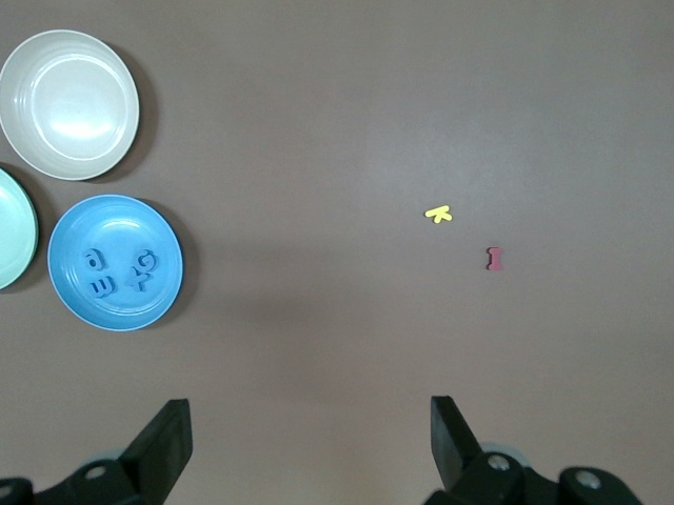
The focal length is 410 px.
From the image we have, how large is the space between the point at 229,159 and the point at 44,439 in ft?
1.777

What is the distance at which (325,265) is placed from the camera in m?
0.594

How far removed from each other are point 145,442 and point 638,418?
72.3cm

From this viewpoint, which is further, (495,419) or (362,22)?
(495,419)

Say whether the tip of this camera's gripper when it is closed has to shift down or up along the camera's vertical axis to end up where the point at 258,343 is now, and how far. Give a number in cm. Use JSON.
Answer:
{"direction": "down", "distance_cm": 7.5}

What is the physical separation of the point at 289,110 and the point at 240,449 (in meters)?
0.520

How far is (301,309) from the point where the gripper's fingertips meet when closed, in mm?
443

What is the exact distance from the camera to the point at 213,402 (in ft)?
2.062

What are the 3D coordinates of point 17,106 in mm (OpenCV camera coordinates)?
(-456, -209, 572)

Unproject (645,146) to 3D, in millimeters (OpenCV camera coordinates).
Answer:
(419, -147, 553)

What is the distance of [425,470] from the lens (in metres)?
0.627

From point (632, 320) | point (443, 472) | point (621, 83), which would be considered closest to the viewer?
point (443, 472)

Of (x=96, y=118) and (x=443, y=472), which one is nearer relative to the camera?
(x=443, y=472)

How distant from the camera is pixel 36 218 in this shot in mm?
588

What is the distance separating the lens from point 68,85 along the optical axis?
574 mm

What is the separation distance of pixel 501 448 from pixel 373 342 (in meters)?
0.258

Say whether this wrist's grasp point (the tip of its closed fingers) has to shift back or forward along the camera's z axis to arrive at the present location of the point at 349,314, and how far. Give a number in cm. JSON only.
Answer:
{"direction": "forward", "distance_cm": 43.7}

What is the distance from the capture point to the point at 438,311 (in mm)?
595

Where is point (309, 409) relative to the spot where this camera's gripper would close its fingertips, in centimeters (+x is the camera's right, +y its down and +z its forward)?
(-3.5, 17.9, 45.9)

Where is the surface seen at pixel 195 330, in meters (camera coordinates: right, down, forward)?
(-0.218, 0.116, 0.615)

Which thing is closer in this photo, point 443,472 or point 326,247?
point 443,472

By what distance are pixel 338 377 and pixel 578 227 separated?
408 millimetres

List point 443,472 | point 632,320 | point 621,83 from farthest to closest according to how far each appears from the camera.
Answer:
point 632,320 → point 621,83 → point 443,472

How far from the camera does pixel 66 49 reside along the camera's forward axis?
1.839 feet

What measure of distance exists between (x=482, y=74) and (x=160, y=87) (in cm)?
44.9

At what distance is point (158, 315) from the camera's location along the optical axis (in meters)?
0.590

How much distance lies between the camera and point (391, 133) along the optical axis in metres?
0.566
